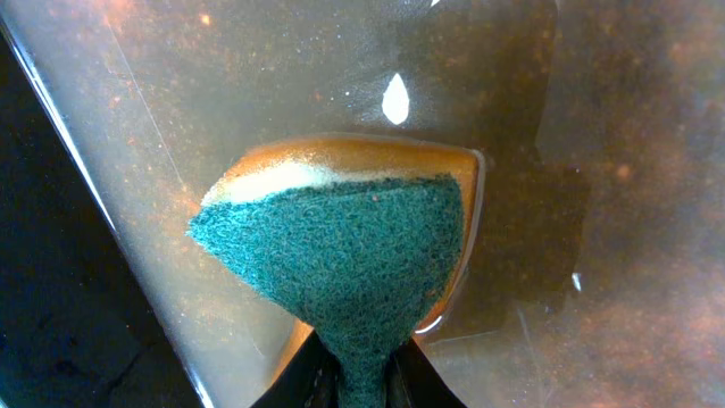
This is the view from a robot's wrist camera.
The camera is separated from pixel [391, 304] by 0.07 meters.
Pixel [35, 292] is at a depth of 0.09 meters.
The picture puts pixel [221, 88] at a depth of 0.08 meters.
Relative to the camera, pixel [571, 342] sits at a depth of 0.09 meters.
